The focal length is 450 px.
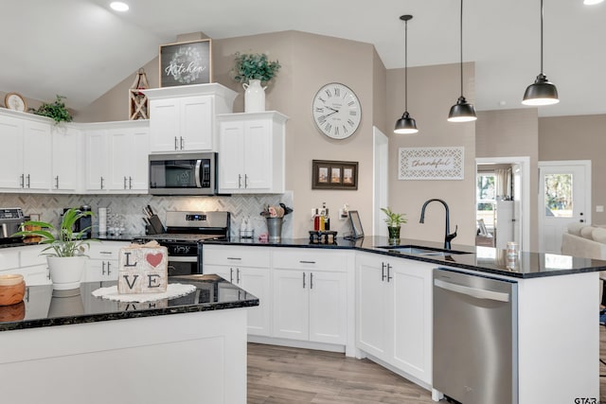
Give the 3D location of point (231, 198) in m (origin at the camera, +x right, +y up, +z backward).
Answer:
(-0.77, 0.04, -4.78)

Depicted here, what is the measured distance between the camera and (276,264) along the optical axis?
3.95m

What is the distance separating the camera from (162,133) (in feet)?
15.0

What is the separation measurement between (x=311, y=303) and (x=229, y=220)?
138cm

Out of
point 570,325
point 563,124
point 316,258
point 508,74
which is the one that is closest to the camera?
point 570,325

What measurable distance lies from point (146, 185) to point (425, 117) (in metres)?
3.38

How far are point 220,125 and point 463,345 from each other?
2.98 m

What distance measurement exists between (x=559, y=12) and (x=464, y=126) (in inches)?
61.7

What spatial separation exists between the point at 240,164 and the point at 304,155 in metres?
0.68

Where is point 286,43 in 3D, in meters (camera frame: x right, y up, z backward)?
(-0.17, 1.63, -4.60)

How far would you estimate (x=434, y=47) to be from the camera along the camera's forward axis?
4.97 meters

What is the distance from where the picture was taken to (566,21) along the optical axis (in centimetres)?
435

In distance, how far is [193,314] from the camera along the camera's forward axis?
5.95 ft

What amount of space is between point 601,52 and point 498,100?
6.86ft

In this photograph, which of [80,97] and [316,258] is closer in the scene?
[316,258]

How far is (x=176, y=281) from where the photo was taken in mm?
2199

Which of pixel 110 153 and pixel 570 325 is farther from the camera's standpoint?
pixel 110 153

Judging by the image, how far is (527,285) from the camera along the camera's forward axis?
2334 millimetres

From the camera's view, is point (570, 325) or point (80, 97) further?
point (80, 97)

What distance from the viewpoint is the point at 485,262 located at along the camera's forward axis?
2680 millimetres

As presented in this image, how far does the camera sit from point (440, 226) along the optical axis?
17.8 feet

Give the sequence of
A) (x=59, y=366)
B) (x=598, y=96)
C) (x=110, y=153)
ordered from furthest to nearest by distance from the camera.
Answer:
(x=598, y=96) > (x=110, y=153) > (x=59, y=366)

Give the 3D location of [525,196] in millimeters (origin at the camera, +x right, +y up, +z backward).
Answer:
(3879, 99, -7777)
